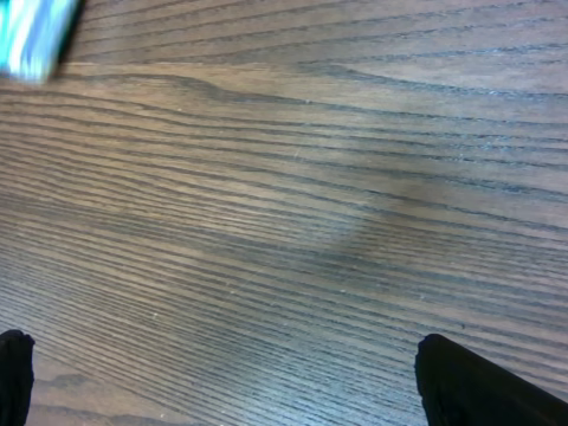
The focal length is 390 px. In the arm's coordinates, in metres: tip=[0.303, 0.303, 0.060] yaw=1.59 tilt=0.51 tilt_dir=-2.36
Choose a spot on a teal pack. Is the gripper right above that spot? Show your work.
Teal pack: pixel (12, 31)
Where the gripper would land: (293, 286)
Error right in the image ≈ -0.136 m
Error up in the image ≈ 0.116 m
Image right, in the arm's axes = (cos(yaw), sin(yaw)) = (cos(1.59), sin(1.59)) = (-0.019, 1.000)
Image up, in the arm's axes = (-sin(yaw), cos(yaw)) = (-1.000, -0.019)
Move = error right × image right + error up × image up = -0.136 × (-0.019, 1.000) + 0.116 × (-1.000, -0.019) = (-0.113, -0.138) m
Target = tip + move = (0.303, 0.303) + (-0.113, -0.138) = (0.190, 0.165) m
Length of the move = √((-0.113)² + (-0.138)²) = 0.178 m
Lined up (within 0.02 m)? 0.178 ≥ 0.02, so no
